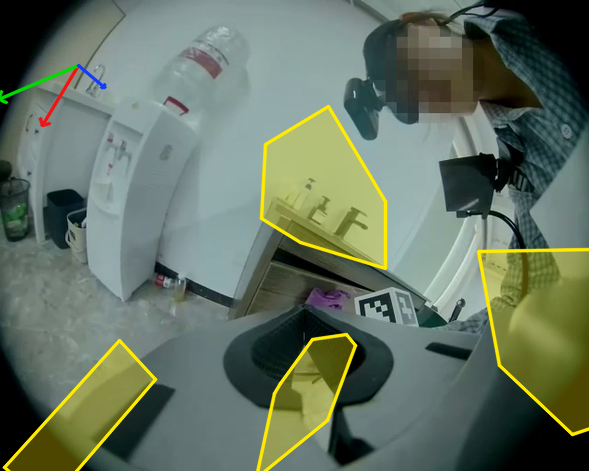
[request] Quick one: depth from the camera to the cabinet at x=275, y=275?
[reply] 25.3 cm
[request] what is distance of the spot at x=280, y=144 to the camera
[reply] 61.3 cm
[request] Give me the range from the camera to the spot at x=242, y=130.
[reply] 55.3 cm
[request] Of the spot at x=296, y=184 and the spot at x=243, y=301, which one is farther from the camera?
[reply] the spot at x=296, y=184
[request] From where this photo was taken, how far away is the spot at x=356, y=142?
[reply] 67.8 cm
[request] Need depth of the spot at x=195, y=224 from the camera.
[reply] 62.9 cm
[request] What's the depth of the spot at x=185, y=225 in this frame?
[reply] 61.7 cm
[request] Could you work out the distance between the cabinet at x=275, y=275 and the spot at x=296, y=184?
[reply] 54.8 cm
